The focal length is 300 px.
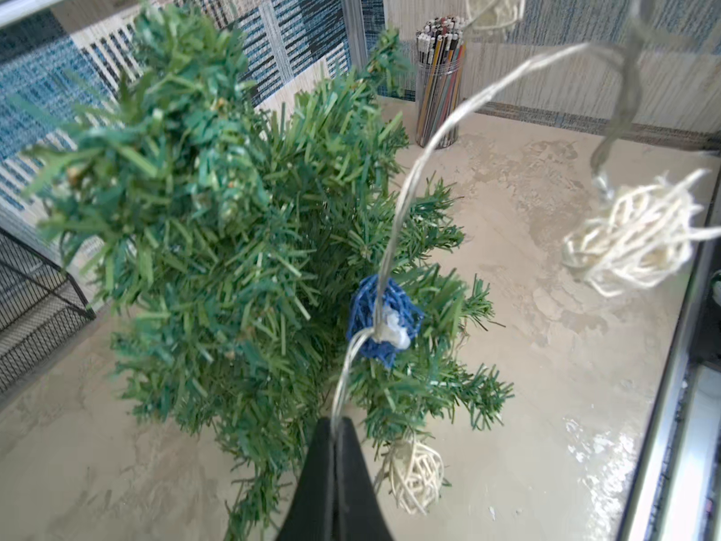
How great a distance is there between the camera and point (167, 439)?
38.3 cm

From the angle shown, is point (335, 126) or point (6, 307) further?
point (6, 307)

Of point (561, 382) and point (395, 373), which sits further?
point (561, 382)

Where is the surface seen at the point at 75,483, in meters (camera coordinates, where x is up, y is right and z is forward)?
(-0.259, -0.369, 0.369)

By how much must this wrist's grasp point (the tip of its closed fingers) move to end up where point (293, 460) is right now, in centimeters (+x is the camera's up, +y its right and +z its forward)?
(-6.2, -3.5, 9.3)

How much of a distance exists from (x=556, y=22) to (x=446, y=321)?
660 millimetres

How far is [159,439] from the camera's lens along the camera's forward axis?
15.14 inches

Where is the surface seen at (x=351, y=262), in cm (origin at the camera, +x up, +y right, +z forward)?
(0.4, -0.6, 16.4)

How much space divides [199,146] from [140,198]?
23mm

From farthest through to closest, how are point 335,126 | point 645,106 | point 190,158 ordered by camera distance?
point 645,106, point 335,126, point 190,158

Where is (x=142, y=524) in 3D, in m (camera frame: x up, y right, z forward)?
(-0.273, -0.251, 0.335)

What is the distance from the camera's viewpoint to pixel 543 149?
1.874ft

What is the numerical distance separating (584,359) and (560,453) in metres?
0.104

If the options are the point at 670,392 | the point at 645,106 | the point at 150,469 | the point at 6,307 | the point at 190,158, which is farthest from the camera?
the point at 645,106

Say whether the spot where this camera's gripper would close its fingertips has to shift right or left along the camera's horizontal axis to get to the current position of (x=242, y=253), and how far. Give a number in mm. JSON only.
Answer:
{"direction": "left", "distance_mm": 41}

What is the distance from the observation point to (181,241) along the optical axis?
3.99 inches

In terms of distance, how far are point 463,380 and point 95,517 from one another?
1.490ft

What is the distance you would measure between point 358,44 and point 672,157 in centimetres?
69.7

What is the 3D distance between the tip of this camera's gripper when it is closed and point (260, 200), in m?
0.077

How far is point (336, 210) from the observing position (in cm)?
14.6

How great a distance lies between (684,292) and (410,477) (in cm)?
43.7

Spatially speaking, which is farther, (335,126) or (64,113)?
(64,113)

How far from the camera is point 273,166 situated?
0.133 m

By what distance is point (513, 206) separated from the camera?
19.97 inches

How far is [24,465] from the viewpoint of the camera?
39.1cm

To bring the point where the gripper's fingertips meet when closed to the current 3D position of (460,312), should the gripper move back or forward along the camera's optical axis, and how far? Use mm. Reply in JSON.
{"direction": "forward", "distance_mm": 43}

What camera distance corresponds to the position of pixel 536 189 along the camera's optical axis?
1.703 ft
